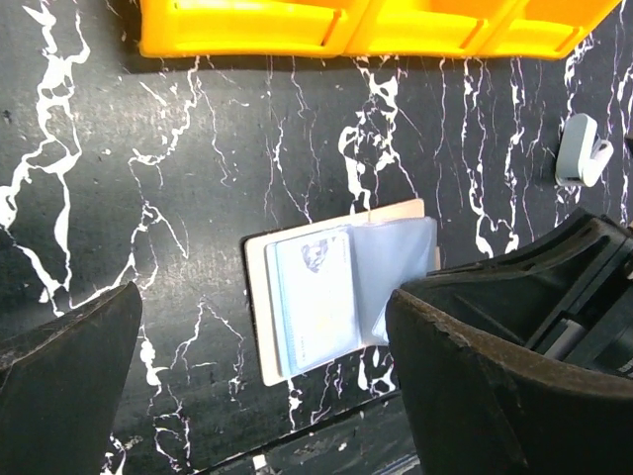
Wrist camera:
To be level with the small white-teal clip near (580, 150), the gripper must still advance 25.0 cm.
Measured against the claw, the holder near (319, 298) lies right.
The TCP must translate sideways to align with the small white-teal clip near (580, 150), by 30.8 cm to the right.
